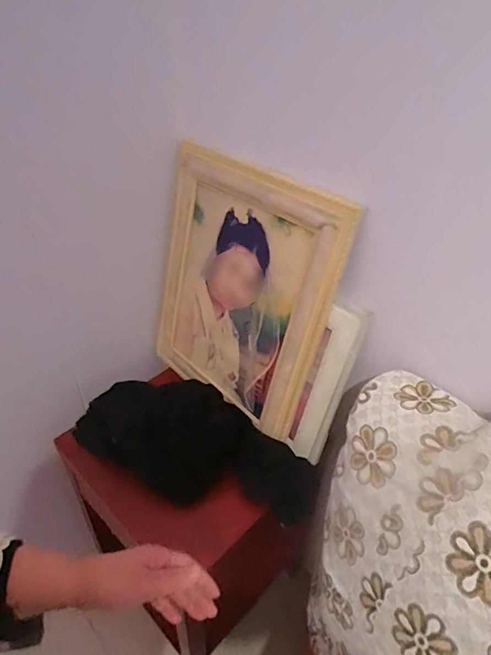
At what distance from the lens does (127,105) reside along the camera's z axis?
0.498m

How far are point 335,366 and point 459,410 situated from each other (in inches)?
8.94

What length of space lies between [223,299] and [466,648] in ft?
2.359

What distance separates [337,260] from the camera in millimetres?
741

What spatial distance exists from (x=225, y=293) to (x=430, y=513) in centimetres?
58.6

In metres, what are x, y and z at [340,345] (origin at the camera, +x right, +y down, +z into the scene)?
(0.176, 0.033, 0.816)

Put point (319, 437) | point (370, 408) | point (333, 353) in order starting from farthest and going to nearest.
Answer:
point (319, 437) → point (333, 353) → point (370, 408)

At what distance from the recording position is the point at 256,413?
96.3 centimetres

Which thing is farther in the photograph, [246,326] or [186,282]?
[186,282]

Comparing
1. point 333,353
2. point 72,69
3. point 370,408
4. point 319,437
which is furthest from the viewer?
point 319,437

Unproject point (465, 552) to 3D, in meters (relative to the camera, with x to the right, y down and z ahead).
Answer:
(0.278, 0.285, 0.556)

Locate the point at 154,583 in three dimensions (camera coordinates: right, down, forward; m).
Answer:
(-0.090, 0.254, 0.437)

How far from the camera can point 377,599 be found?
0.646 meters

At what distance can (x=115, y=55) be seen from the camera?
0.396 metres

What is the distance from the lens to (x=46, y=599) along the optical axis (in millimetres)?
411

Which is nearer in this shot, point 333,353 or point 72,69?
point 72,69

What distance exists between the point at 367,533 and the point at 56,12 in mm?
724

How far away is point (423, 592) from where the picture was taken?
1.910ft

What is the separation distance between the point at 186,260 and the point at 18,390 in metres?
0.560

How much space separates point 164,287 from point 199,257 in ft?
0.558

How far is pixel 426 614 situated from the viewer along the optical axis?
575 mm

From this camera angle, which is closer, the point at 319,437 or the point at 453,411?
the point at 453,411

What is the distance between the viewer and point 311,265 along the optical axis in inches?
30.18
